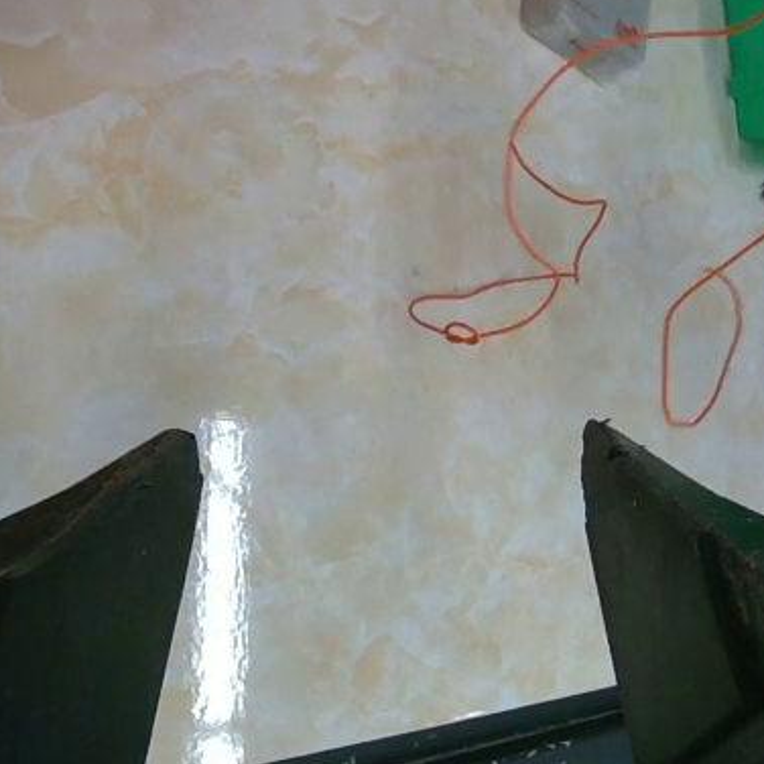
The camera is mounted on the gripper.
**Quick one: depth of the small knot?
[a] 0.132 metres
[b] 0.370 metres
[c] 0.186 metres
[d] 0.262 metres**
b

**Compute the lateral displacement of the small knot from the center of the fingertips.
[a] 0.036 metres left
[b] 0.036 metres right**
b

